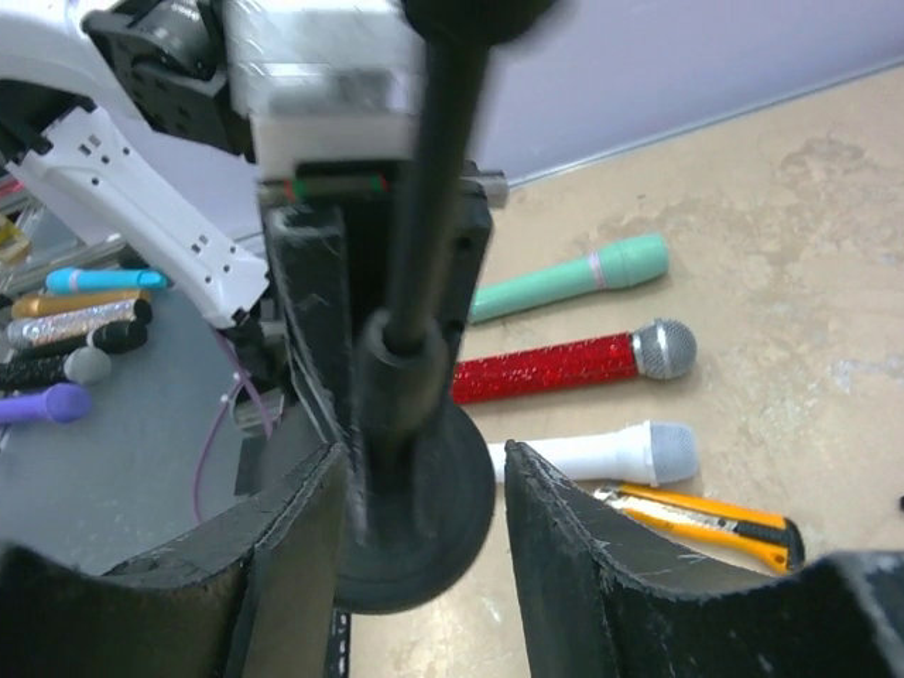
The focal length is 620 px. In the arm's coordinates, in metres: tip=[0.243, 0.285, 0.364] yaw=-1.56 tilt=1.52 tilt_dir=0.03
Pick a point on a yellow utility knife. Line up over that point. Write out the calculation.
Yellow utility knife: pixel (729, 526)
Going straight down, the gripper lands: below the picture
Error right in the picture ≈ 0.108 m
Error up in the picture ≈ 0.104 m
Picture right, in the arm's axes = (cos(yaw), sin(yaw)) = (cos(-1.56), sin(-1.56)) = (0.011, -1.000)
Picture up, in the arm's axes = (-sin(yaw), cos(yaw)) = (1.000, 0.011)
Move = error right * picture right + error up * picture up = 0.108 * (0.011, -1.000) + 0.104 * (1.000, 0.011) = (0.105, -0.107) m
New position = tip + move = (0.243, 0.285) + (0.105, -0.107) = (0.348, 0.178) m
Distance to move = sqrt(0.105^2 + (-0.107)^2) = 0.150 m
Lined up already (within 0.02 m)? 0.150 >= 0.02, so no
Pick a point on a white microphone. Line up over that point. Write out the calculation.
White microphone: pixel (646, 455)
Going straight down, the gripper lands: below the picture
Error right in the picture ≈ 0.064 m
Error up in the picture ≈ 0.152 m
Picture right, in the arm's axes = (cos(yaw), sin(yaw)) = (cos(-1.56), sin(-1.56)) = (0.011, -1.000)
Picture up, in the arm's axes = (-sin(yaw), cos(yaw)) = (1.000, 0.011)
Move = error right * picture right + error up * picture up = 0.064 * (0.011, -1.000) + 0.152 * (1.000, 0.011) = (0.153, -0.062) m
New position = tip + move = (0.243, 0.285) + (0.153, -0.062) = (0.396, 0.223) m
Distance to move = sqrt(0.153^2 + (-0.062)^2) = 0.165 m
Lined up already (within 0.02 m)? 0.165 >= 0.02, so no
